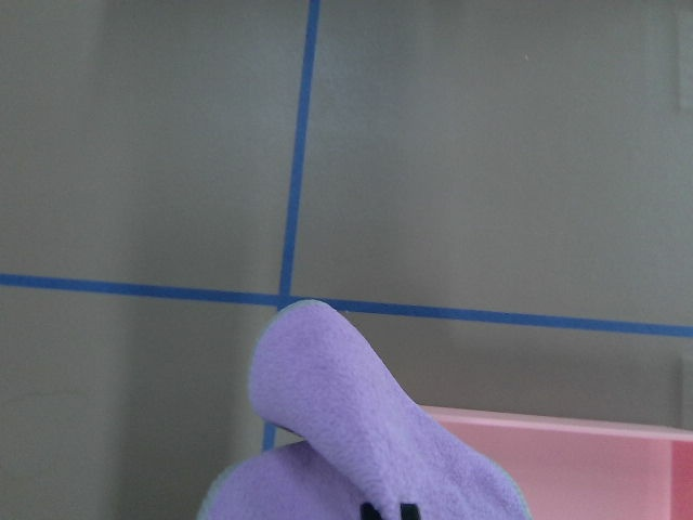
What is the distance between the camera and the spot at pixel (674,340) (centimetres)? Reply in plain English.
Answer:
The spot at pixel (674,340) appears at a camera distance of 46.0cm.
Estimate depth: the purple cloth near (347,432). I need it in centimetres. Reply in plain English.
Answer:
The distance from the camera to the purple cloth near (347,432) is 19.1cm.
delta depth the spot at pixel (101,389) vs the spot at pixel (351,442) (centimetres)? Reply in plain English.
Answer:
Subtracting the depth of the spot at pixel (351,442) from that of the spot at pixel (101,389) gives 23.1cm.
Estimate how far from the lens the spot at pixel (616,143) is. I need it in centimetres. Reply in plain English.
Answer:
The depth at the spot at pixel (616,143) is 48.1cm.
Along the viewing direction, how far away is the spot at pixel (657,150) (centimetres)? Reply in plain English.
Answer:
The depth of the spot at pixel (657,150) is 48.3cm.
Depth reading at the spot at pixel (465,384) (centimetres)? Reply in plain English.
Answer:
The spot at pixel (465,384) appears at a camera distance of 44.2cm.
